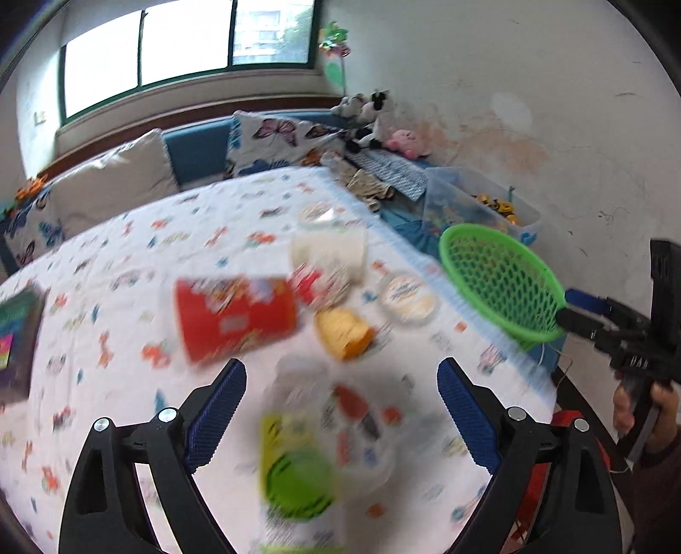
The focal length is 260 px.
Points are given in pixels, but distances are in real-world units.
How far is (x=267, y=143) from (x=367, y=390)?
1149mm

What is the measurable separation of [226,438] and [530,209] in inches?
43.54

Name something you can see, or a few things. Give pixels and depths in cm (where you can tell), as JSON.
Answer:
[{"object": "dark book", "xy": [13, 341]}, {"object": "green-labelled packet", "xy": [294, 465], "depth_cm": 13.7}, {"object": "red cup", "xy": [236, 313], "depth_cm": 19.7}]

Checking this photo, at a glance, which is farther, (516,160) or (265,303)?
(516,160)

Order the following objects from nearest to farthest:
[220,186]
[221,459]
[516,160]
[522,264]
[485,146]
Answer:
[221,459], [522,264], [220,186], [516,160], [485,146]

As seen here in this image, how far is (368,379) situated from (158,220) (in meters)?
0.45

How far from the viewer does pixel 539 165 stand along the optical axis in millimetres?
687

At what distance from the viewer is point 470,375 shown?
9.50 inches

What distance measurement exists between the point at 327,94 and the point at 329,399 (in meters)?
2.12

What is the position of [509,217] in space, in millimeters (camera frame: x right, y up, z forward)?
(623, 268, 791)

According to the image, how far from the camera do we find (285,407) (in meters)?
0.17

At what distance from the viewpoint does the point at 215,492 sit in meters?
0.14

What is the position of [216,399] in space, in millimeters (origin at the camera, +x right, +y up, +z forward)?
(-44, -40, 82)

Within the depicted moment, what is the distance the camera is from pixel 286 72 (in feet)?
4.65

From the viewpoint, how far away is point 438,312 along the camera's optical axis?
0.982ft

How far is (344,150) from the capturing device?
123.8 cm

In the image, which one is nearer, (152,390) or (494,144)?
(152,390)

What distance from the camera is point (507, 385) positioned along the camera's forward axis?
0.760ft
